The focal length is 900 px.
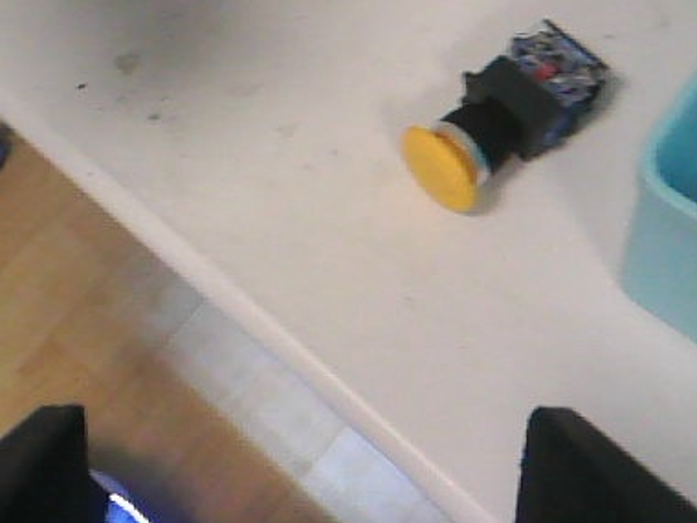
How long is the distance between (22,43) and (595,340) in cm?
28.7

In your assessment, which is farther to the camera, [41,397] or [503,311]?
[41,397]

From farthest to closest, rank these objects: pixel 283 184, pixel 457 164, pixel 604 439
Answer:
pixel 283 184, pixel 457 164, pixel 604 439

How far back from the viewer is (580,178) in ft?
1.209

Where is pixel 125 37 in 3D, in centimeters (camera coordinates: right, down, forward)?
(-10.3, -10.3, 41.3)

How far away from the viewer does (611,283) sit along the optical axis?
1.155 ft

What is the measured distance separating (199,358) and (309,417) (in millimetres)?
171

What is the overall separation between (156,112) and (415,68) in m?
0.116

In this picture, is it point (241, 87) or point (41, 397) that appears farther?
point (41, 397)

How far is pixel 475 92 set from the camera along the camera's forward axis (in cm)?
36.0

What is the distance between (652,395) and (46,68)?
29.4cm

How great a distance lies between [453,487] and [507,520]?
0.84 inches

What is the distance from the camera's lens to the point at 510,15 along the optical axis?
39.9 centimetres

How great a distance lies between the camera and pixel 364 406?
0.346m

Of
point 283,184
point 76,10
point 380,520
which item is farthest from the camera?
point 380,520

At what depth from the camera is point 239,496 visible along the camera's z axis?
3.803ft

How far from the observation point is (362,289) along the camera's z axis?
0.361m

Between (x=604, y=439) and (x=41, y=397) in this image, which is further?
(x=41, y=397)

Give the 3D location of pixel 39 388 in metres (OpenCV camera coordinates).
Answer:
(-0.421, 0.172, 1.216)

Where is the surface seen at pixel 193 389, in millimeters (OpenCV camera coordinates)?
(-208, 172, 1201)

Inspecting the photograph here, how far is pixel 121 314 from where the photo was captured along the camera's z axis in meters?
1.241

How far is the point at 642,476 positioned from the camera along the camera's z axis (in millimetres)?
98

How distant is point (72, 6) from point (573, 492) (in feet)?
1.265
